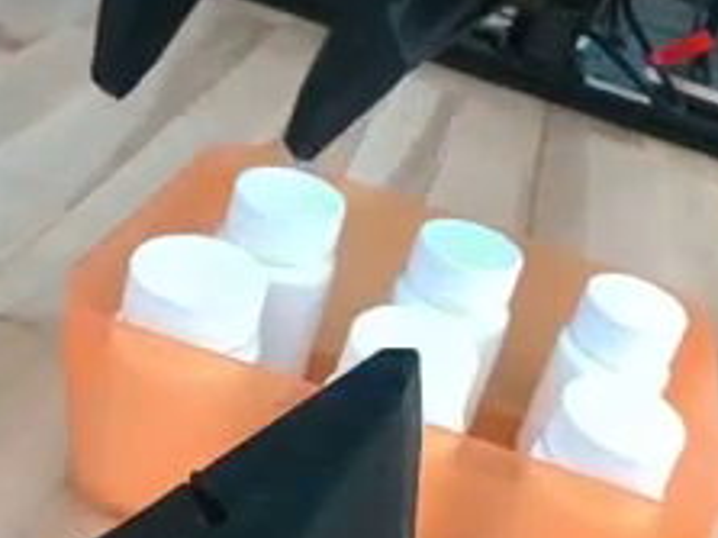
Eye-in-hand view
What's the difference between how far the spot at pixel x=362, y=201 is and how far the spot at pixel x=355, y=40 is from the camera? Round it. Answer: My estimate is 5 inches.
What's the camera's distance to the basket at x=169, y=442? Round it. Answer: I'd estimate 11 inches.
Please tell me the depth of the spot at pixel x=268, y=507 as seen from the camera. Round it. Answer: It's about 3 inches away.
Tell me the distance between the camera and the spot at pixel x=281, y=520. Round it. Answer: The spot at pixel x=281, y=520 sits about 3 inches away.
Which one is more distant from the lens: the spot at pixel x=368, y=27 or the spot at pixel x=404, y=165? Answer: The spot at pixel x=404, y=165 is further.
What is the depth value of the spot at pixel x=40, y=127? Round it. Answer: Around 20 inches.
